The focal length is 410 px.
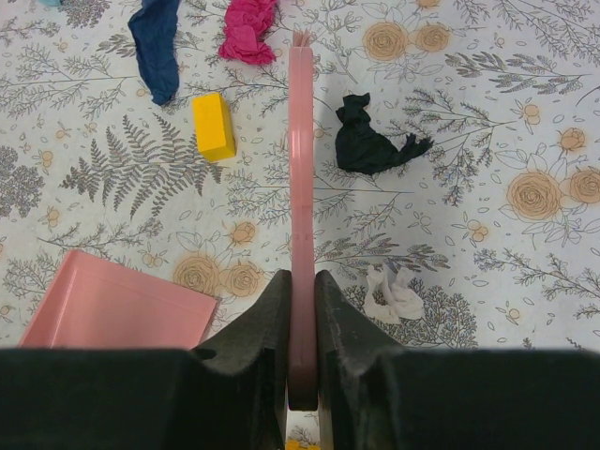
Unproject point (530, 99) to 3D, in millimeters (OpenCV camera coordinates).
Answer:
(188, -102, 327)

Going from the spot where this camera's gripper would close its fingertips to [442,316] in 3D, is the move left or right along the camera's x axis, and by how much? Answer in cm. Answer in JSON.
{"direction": "right", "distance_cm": 10.7}

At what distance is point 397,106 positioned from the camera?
0.343 meters

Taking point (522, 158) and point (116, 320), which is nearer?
point (522, 158)

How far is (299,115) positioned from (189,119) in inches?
9.70

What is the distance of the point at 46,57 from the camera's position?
0.412 m

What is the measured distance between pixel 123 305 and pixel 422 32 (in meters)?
0.350

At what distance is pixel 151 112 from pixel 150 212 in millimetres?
96

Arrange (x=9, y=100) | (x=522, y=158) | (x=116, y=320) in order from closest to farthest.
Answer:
(x=522, y=158) < (x=116, y=320) < (x=9, y=100)

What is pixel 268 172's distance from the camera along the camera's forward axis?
0.349 m

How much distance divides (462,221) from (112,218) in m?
0.298

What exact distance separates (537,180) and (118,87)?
1.250 feet

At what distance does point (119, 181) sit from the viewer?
370 millimetres

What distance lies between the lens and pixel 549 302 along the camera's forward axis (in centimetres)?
29.4

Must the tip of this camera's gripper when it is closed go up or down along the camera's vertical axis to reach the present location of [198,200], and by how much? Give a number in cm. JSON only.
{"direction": "up", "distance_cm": 4.2}

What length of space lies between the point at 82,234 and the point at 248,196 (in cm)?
15.6

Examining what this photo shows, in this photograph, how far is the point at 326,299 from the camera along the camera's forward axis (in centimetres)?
11.0

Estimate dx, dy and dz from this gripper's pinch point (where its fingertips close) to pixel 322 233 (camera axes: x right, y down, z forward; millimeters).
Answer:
(17, -13, 182)

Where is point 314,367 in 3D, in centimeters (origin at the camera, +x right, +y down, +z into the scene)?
(0.4, 4.3, 12.1)

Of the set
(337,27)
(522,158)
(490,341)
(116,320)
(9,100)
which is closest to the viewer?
(490,341)

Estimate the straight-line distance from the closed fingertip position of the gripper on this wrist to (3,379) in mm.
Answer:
120

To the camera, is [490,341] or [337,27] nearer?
[490,341]

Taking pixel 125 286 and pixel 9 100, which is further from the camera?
pixel 9 100

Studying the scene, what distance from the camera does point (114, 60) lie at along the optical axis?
39.8cm

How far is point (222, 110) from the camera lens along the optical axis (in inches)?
13.53

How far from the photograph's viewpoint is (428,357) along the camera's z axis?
3.2cm

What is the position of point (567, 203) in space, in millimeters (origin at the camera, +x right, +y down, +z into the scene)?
(205, -16, 306)
